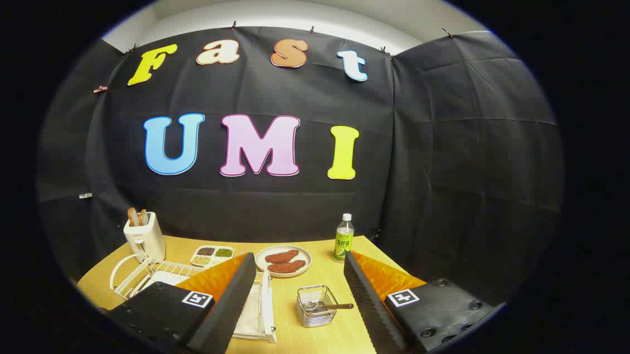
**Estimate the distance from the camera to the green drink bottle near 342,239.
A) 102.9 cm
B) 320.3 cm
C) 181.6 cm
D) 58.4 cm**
D) 58.4 cm

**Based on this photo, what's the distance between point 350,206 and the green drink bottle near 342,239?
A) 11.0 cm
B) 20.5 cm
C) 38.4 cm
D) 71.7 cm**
C) 38.4 cm

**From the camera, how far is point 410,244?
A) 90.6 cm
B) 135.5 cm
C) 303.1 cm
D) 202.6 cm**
A) 90.6 cm

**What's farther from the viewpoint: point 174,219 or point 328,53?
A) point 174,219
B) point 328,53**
B) point 328,53

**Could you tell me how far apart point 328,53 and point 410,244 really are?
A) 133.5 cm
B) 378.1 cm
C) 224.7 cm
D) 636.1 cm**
A) 133.5 cm

